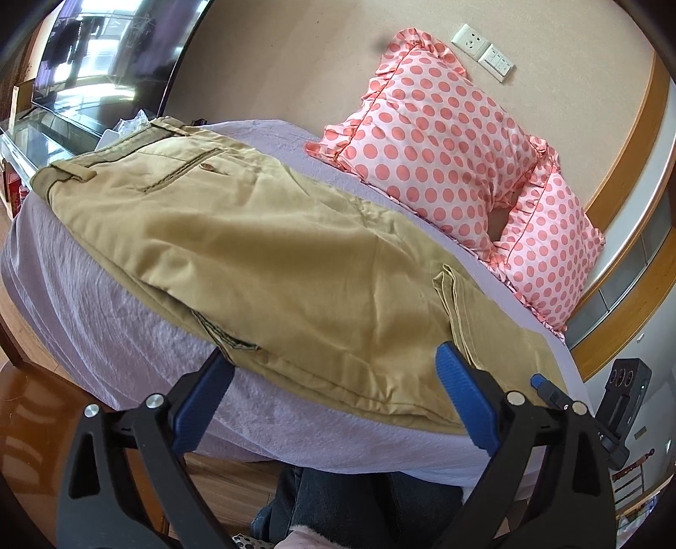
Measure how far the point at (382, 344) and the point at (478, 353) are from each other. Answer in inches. 5.5 inches
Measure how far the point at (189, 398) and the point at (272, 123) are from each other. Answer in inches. 20.0 inches
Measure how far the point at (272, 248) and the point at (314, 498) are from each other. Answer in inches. 15.5 inches
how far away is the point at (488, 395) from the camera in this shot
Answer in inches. 2.7 inches
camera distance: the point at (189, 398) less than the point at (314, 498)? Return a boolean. true
